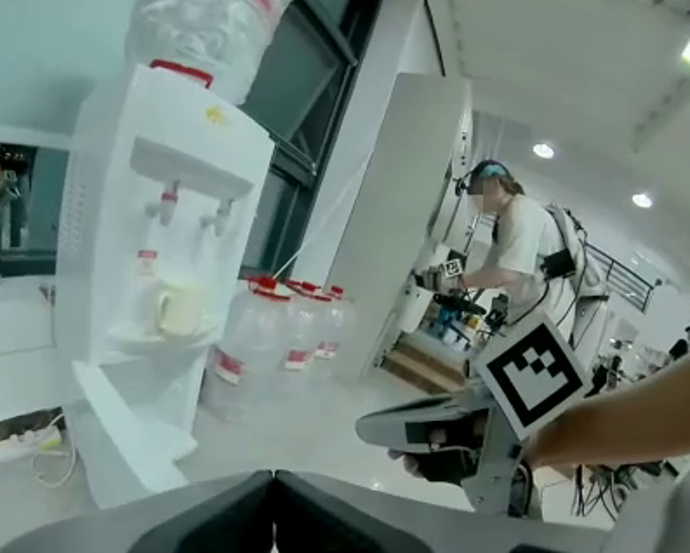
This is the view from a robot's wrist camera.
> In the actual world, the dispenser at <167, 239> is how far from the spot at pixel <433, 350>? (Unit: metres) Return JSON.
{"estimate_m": 2.428}
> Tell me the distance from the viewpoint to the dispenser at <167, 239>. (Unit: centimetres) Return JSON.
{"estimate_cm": 38.6}
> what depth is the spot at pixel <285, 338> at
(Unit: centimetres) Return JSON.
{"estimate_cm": 89.5}
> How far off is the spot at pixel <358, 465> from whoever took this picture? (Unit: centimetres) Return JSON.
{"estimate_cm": 85.3}
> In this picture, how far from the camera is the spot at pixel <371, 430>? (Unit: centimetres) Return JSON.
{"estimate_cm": 21.4}
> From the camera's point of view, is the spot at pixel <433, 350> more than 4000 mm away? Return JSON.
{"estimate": false}
